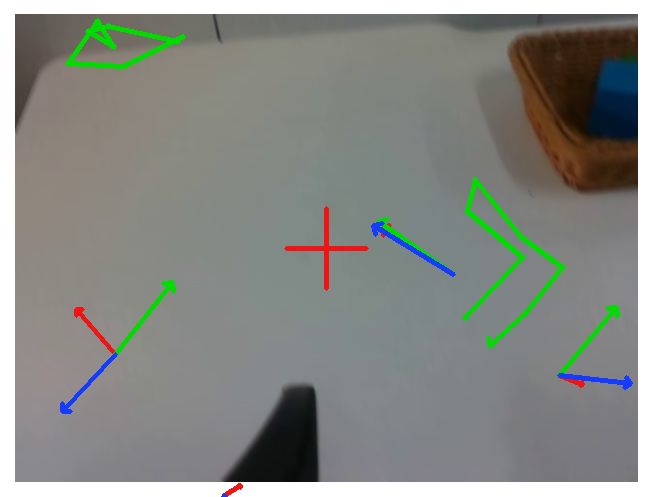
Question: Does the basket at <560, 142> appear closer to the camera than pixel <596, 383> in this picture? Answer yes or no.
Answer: no

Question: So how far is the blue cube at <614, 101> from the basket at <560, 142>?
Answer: roughly 8.4 cm

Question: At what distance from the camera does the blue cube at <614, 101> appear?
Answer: roughly 53.6 cm

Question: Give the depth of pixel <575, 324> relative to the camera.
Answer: roughly 45.6 cm

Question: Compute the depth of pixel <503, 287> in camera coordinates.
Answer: roughly 48.1 cm

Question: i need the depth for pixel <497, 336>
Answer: roughly 45.0 cm

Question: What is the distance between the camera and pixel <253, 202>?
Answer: roughly 55.4 cm

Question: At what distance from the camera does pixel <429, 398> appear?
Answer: roughly 41.6 cm

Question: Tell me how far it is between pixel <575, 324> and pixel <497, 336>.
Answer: roughly 6.1 cm

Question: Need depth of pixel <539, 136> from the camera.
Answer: roughly 56.6 cm

